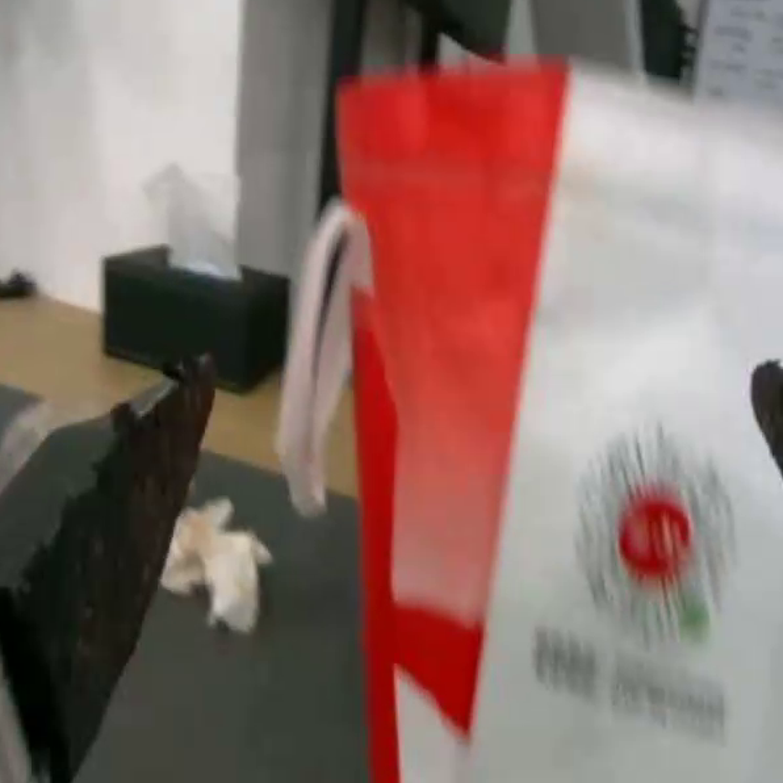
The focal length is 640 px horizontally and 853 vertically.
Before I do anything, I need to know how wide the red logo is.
~2.1 cm.
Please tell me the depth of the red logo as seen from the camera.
~19.0 cm.
